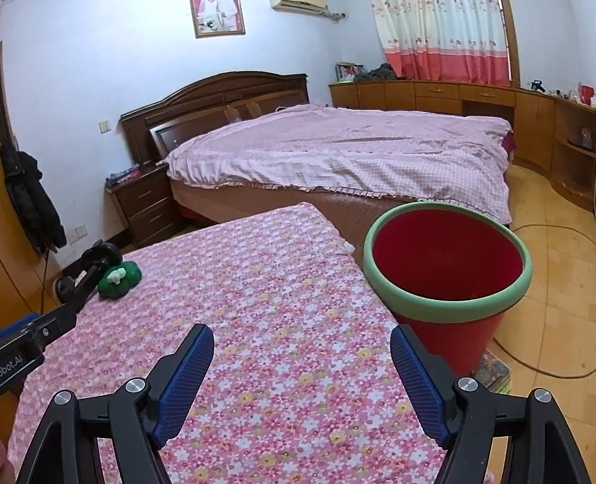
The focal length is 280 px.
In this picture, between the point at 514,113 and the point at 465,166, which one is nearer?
the point at 465,166

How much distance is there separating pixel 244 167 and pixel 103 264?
3.071 feet

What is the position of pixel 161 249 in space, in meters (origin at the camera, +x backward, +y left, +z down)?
(-0.540, 0.286, 0.014)

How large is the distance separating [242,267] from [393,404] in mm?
296

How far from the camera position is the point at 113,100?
1.608m

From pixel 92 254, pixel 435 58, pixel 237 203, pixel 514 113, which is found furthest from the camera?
pixel 435 58

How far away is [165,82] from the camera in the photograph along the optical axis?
1869 millimetres

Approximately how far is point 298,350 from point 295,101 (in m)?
3.011

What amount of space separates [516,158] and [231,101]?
2.834 meters

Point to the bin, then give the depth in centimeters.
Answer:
(447, 274), 45.8 centimeters

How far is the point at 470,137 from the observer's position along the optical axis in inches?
42.71

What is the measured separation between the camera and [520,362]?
2.160ft

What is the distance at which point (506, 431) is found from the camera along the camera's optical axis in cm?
5.1

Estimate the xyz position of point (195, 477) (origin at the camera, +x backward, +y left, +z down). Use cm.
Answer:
(-16.3, 8.8, 19.7)

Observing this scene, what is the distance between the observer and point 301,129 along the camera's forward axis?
6.234ft

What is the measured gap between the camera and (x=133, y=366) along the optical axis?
0.280m

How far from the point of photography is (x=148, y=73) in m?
1.735

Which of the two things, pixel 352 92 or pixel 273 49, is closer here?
pixel 273 49
